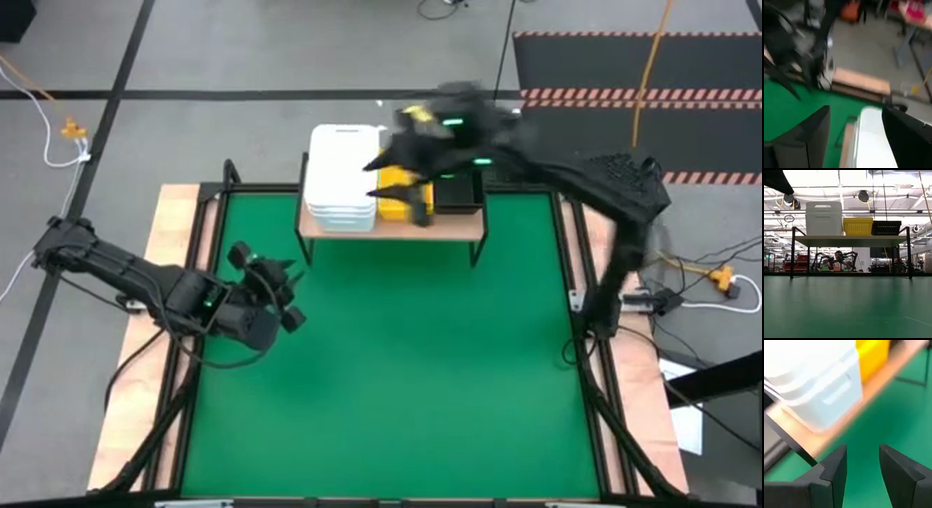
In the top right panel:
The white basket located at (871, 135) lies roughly 28 centimetres from the fingertips.
